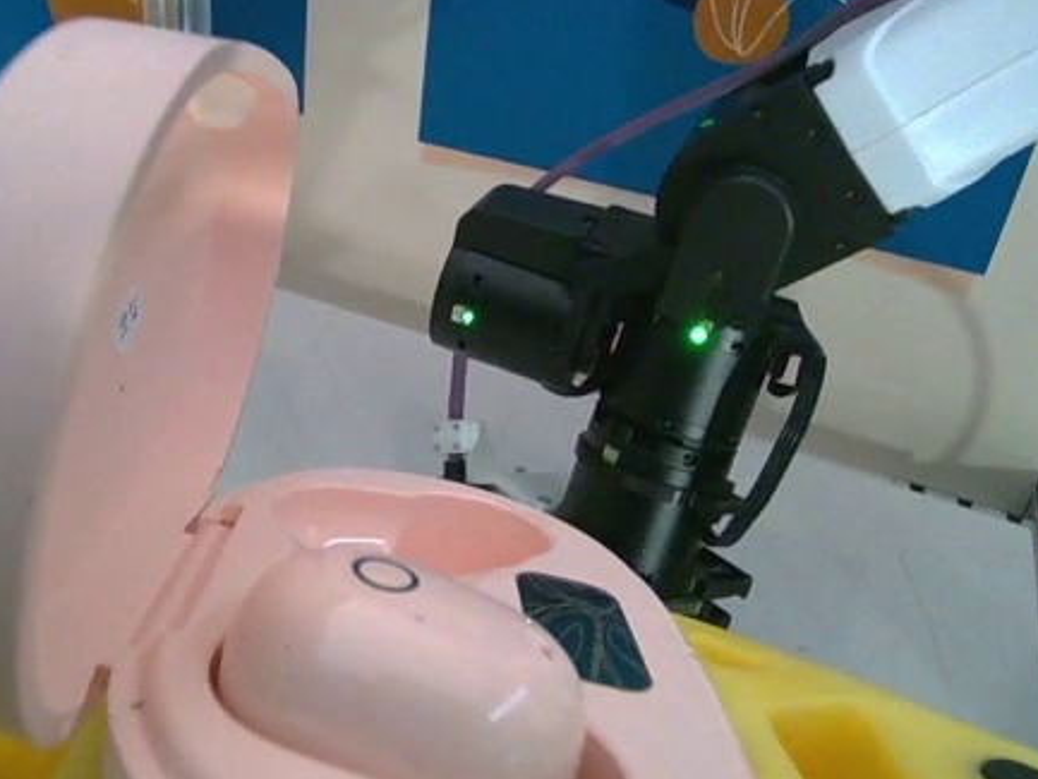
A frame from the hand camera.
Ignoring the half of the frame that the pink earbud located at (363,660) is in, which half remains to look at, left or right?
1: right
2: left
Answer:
1
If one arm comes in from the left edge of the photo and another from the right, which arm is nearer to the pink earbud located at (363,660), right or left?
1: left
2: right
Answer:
1
